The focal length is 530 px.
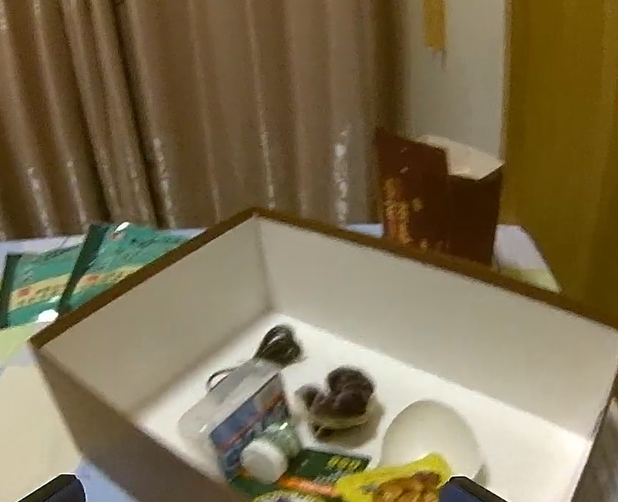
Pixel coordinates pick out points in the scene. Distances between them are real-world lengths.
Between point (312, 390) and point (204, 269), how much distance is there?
0.148m

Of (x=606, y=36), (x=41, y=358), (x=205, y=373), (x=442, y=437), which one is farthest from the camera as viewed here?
(x=606, y=36)

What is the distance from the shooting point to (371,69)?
4.547ft

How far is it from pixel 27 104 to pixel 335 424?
144.6 cm

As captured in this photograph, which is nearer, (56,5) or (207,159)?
(56,5)

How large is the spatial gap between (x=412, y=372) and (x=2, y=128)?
154.0cm

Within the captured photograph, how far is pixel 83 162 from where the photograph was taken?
150.1 centimetres

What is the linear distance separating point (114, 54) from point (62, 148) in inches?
13.02

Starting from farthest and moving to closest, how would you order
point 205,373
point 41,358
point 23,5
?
point 23,5
point 205,373
point 41,358

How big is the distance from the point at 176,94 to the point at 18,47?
0.497 meters

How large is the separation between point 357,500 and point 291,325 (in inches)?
9.11

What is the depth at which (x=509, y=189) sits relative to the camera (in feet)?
2.199

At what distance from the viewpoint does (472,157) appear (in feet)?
1.663

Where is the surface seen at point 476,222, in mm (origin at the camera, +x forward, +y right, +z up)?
(498, 158, 31)

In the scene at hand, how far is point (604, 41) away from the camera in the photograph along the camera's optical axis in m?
0.568

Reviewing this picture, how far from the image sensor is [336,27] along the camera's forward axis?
1324 millimetres

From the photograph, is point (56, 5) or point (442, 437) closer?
point (442, 437)

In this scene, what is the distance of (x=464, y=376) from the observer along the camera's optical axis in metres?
0.424

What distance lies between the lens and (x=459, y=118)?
0.870 m

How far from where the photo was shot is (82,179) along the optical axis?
59.55 inches

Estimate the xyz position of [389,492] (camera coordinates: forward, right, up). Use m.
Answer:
(0.314, 0.053, -0.149)

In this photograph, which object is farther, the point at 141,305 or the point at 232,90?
the point at 232,90

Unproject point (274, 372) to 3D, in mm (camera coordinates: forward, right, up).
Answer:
(380, -24, -86)
